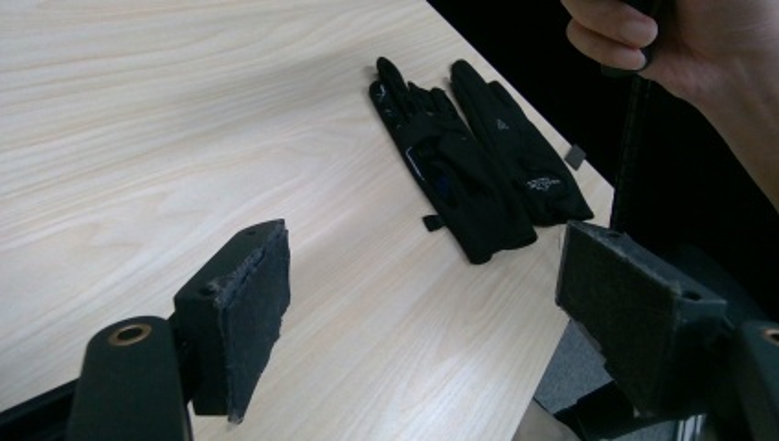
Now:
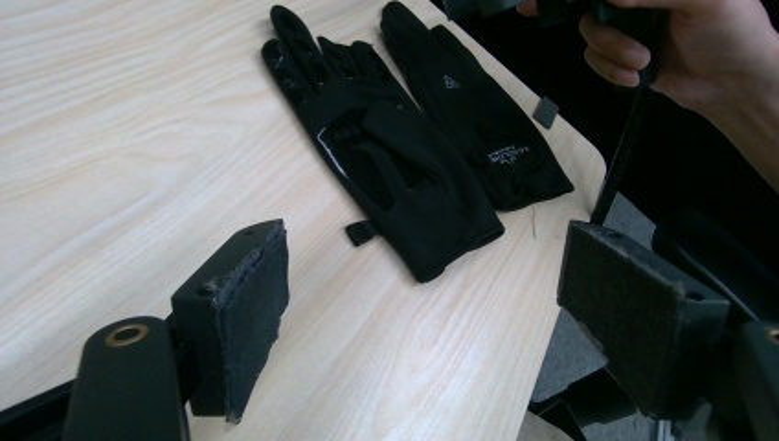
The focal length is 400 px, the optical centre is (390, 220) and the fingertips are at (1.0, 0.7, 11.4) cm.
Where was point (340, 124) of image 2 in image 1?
[422, 145]
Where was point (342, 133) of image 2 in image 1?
[423, 152]
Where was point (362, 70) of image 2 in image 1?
[438, 109]
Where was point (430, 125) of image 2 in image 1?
[485, 154]
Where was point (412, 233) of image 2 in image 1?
[470, 228]
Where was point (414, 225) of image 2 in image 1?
[472, 222]
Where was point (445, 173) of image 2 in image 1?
[495, 189]
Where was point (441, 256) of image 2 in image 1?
[490, 247]
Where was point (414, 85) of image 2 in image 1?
[474, 124]
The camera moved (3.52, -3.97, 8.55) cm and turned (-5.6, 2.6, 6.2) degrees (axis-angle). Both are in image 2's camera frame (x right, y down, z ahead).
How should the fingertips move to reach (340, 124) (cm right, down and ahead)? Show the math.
Match in image 1: (422, 145)
Lens distortion: small
With the camera's turn undone = (422, 145) rotated by (5.6, -2.6, -6.2) degrees = (394, 102)
Shift in x = 394 − 340 = 54 px
Pixels from centre = 394 − 390 = 4 px
Depth = (focal length × move right − pixels from centre × move ahead) / shift = (400 × 3.52 − 4 × 8.55) / 54 = (1408 − 34.2) / 54 = 1373.8 / 54 = 25.4 cm
Right of the camera = (x − centre x) × depth / focal length = (340 − 390) × 25.4 / 400 = -3.2 cm
Down from the camera = (y − centre y) × depth / focal length = (124 − 220) × 25.4 / 400 = -6.1 cm
From the fingertips = (right, down, depth) − fingertips = (-3.2, -6.1, 25.4) − (1.0, 0.7, 11.4) = (-4.2, -6.8, 14.0) cm
Would closing now pinch that exact spot? no
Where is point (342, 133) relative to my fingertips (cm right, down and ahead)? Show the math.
Match in image 1: (423, 152)
Lens distortion: small
With the camera's turn undone = (423, 152) rotated by (5.6, -2.6, -6.2) degrees = (396, 109)
Shift in x = 396 − 342 = 54 px
Pixels from centre = 396 − 390 = 6 px
Depth = (focal length × move right − pixels from centre × move ahead) / shift = (400 × 3.52 − 6 × 8.55) / 54 = (1408 − 51.3) / 54 = 1356.7 / 54 = 25.1 cm
Right of the camera = (x − centre x) × depth / focal length = (342 − 390) × 25.1 / 400 = -3.0 cm
Down from the camera = (y − centre y) × depth / focal length = (133 − 220) × 25.1 / 400 = -5.5 cm
From the fingertips = (right, down, depth) − fingertips = (-3.0, -5.5, 25.1) − (1.0, 0.7, 11.4) = (-4.0, -6.2, 13.7) cm
Would closing now pinch that exact spot? no
